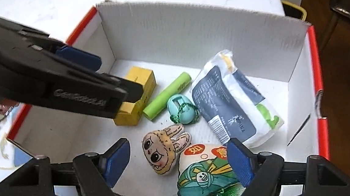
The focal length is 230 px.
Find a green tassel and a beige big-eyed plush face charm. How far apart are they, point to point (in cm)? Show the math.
Green tassel: at (207, 174), depth ≈ 20.0 cm
Beige big-eyed plush face charm: at (164, 150), depth ≈ 23.7 cm
Gap in the image plane ≈ 4.4 cm
Depth gap = 23.7 − 20.0 = 3.7 cm
Total distance = √(gap in the image plane² + depth gap²) = √(4.4² + 3.7²) = 5.7 cm
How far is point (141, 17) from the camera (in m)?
0.286
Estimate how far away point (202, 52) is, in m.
0.307
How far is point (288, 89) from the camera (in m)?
0.295
